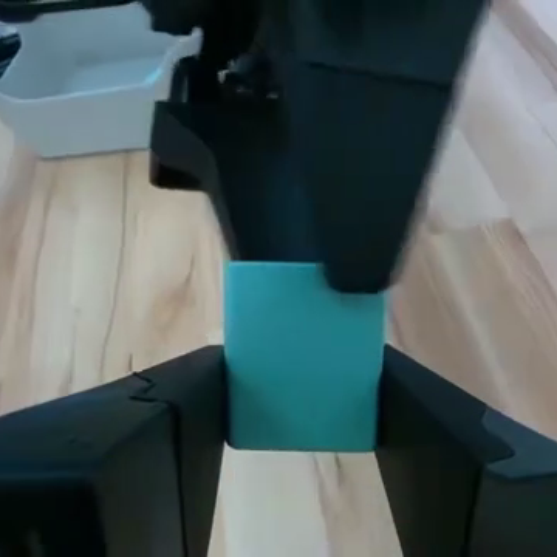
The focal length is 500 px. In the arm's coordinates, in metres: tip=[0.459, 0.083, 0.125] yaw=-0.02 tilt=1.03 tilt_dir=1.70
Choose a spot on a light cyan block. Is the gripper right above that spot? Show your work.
Light cyan block: pixel (305, 364)
Where the gripper would land: (292, 370)
Error right in the picture: about 0.005 m
Error up in the picture: about -0.007 m
Picture right, in the arm's axes = (cos(yaw), sin(yaw)) = (cos(-0.02), sin(-0.02)) = (1.000, -0.020)
Picture up, in the arm's axes = (-sin(yaw), cos(yaw)) = (0.020, 1.000)
Move = error right * picture right + error up * picture up = 0.005 * (1.000, -0.020) + (-0.007) * (0.020, 1.000) = (0.005, -0.007) m
New position = tip + move = (0.459, 0.083) + (0.005, -0.007) = (0.464, 0.076) m
Length of the move = sqrt(0.005^2 + (-0.007)^2) = 0.009 m
Lined up (within 0.02 m)? 0.009 < 0.02, so yes
